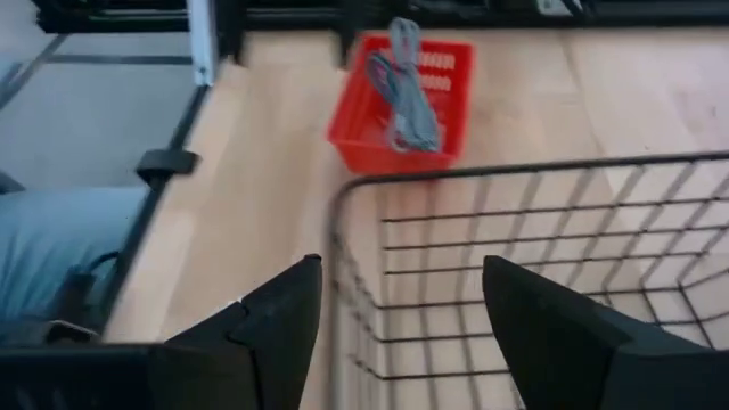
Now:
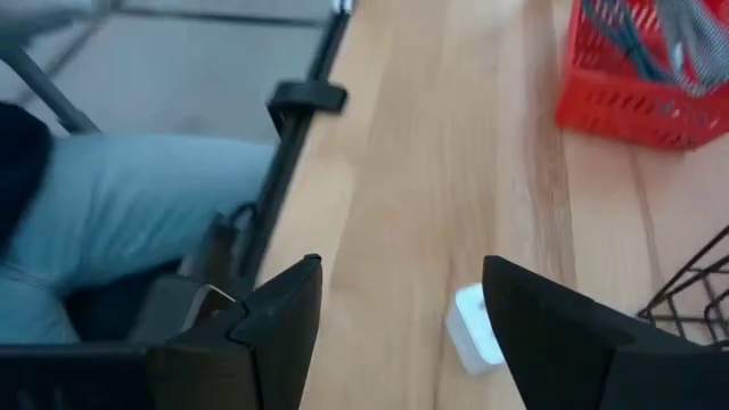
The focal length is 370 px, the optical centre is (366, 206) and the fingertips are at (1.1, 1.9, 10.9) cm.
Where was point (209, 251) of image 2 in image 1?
[65, 297]
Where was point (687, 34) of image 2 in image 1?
[397, 117]
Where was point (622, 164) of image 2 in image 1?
[393, 194]
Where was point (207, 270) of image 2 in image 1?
[59, 311]
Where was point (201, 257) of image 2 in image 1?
[57, 303]
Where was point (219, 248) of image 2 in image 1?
[75, 294]
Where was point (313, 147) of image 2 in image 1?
[167, 203]
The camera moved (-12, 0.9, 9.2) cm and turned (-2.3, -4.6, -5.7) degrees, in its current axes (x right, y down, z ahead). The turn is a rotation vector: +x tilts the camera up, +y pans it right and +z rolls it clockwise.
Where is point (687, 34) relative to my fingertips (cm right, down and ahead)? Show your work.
In image 1: (397, 117)
Lens distortion: small
Without the rotation = (397, 117) rotated by (2.3, 4.6, 5.7) degrees = (437, 105)
Disparity in x = 437 - 687 = -250 px
Pixels from centre = 437 - 366 = 71 px
Depth = (focal length · move right - pixels from centre · move ahead) / disparity = (370 · (-12) - 71 · 9.2) / (-250) = (-4440 - 653.2) / (-250) = -5093.2 / (-250) = 20.4 cm
Right of the camera ≈ 17.9 cm
Down from the camera ≈ -9.6 cm
From the fingertips = (right, down, depth) - fingertips = (17.9, -9.6, 20.4) - (1.1, 1.9, 10.9) = (16.8, -11.5, 9.5) cm
Between the fingers? no
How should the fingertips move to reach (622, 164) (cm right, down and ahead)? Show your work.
In image 1: (393, 194)
Lens distortion: small
Without the rotation = (393, 194) rotated by (2.3, 4.6, 5.7) degrees = (425, 183)
Disparity in x = 425 - 622 = -197 px
Pixels from centre = 425 - 366 = 59 px
Depth = (focal length · move right - pixels from centre · move ahead) / disparity = (370 · (-12) - 59 · 9.2) / (-197) = (-4440 - 542.8) / (-197) = -4982.8 / (-197) = 25.3 cm
Right of the camera ≈ 17.7 cm
Down from the camera ≈ -2.9 cm
From the fingertips = (right, down, depth) - fingertips = (17.7, -2.9, 25.3) - (1.1, 1.9, 10.9) = (16.6, -4.8, 14.4) cm
Between the fingers? no
